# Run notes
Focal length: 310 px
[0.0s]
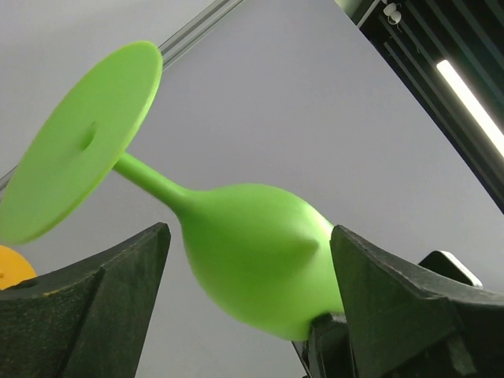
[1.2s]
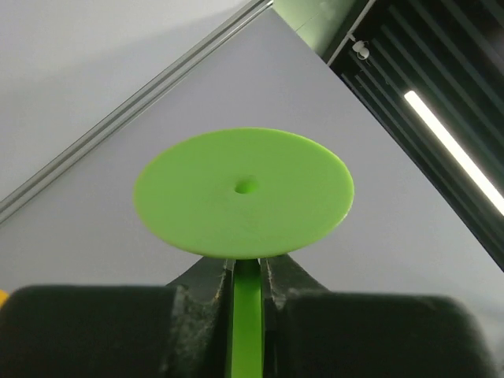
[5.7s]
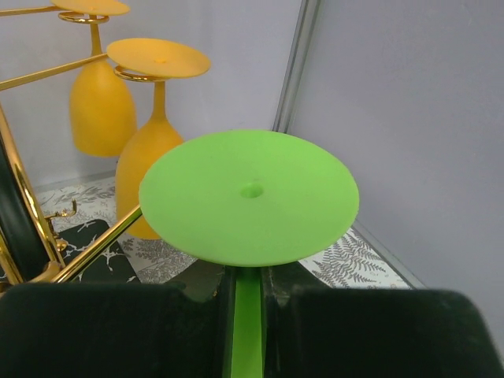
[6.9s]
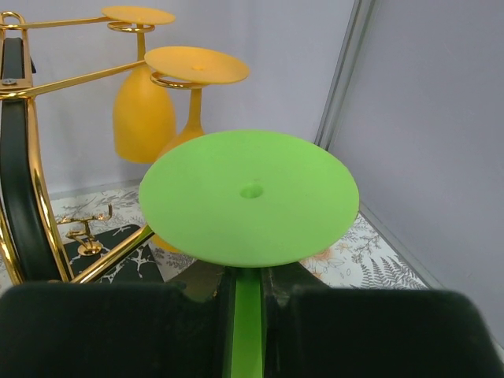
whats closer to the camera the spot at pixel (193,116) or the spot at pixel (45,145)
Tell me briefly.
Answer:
Should be the spot at pixel (193,116).
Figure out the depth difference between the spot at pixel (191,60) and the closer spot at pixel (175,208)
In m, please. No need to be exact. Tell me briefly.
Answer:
Roughly 0.14m.
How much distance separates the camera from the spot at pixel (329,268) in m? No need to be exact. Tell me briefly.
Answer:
The spot at pixel (329,268) sits about 0.45m away.
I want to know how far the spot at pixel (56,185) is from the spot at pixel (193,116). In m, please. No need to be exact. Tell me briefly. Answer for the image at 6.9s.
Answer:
Close to 0.39m.
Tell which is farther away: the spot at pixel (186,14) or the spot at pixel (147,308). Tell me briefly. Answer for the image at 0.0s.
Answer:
I think the spot at pixel (186,14).
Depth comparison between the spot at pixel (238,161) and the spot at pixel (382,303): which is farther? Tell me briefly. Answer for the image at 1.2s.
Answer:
The spot at pixel (238,161) is deeper.
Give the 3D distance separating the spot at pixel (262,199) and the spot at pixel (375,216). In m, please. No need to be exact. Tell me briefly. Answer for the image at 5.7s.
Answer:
I'd say 0.52m.
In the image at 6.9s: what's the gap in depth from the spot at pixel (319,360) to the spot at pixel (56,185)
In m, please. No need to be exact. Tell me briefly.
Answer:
Around 0.48m deeper.
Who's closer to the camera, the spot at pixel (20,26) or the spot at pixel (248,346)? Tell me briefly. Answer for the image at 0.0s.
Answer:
The spot at pixel (20,26) is in front.
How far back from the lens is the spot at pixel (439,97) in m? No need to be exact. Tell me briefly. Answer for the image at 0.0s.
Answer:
3.09m or so.
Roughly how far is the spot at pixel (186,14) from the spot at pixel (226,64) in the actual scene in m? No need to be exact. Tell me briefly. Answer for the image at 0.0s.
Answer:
Approximately 0.13m.
